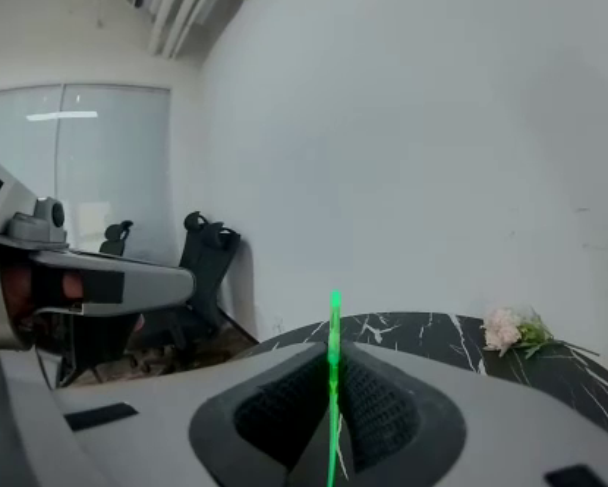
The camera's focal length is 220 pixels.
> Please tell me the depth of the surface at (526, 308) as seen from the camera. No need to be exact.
Approximately 41 cm
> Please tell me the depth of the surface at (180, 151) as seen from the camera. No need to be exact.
Approximately 222 cm
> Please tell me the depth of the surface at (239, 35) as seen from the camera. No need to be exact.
Approximately 130 cm
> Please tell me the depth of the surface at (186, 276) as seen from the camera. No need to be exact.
Approximately 15 cm
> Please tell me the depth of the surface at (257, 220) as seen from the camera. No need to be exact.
Approximately 136 cm
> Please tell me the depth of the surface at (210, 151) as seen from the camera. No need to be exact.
Approximately 186 cm
